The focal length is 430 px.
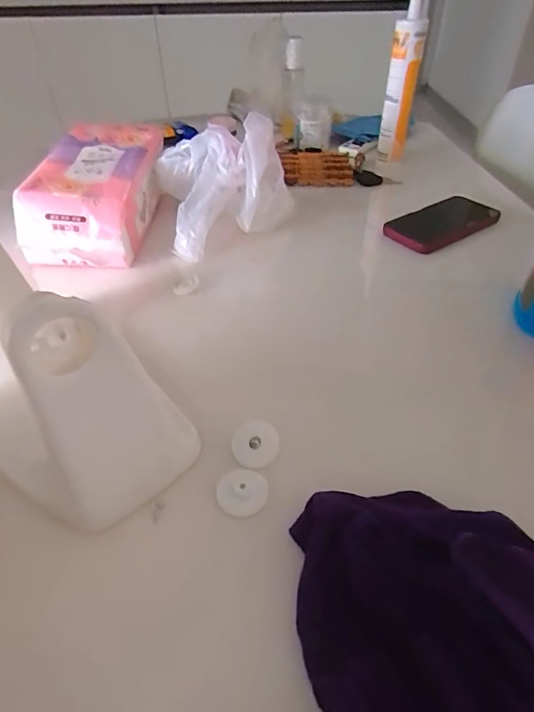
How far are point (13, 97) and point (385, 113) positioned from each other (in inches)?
62.41

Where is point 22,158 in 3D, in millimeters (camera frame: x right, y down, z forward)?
(-994, -806, 1757)

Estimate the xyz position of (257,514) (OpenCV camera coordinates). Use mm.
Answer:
(-6, 108, 296)

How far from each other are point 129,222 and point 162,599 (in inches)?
16.83

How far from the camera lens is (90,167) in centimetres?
56.5

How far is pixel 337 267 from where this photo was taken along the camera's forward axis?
60.4cm

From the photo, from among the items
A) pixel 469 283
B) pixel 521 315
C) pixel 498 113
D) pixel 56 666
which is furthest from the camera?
pixel 498 113

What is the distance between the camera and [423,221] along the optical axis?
59.9 centimetres

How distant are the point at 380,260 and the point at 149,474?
16.56 inches

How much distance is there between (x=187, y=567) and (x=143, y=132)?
604 mm

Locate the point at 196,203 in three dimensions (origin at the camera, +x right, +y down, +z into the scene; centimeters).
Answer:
(-8.8, -18.9, 53.6)

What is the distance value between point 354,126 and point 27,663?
37.47 inches

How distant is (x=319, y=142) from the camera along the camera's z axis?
0.805 metres

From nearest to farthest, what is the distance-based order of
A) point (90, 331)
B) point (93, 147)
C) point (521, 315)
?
1. point (90, 331)
2. point (521, 315)
3. point (93, 147)

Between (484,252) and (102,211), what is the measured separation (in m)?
0.467

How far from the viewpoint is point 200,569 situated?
0.277 metres

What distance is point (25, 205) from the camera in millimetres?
505

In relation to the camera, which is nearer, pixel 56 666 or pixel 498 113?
pixel 56 666

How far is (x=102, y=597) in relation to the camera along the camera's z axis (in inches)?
10.67

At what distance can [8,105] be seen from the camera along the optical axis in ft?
5.379

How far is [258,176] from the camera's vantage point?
555 millimetres

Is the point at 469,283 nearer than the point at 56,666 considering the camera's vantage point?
No

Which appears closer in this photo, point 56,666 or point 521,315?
point 56,666
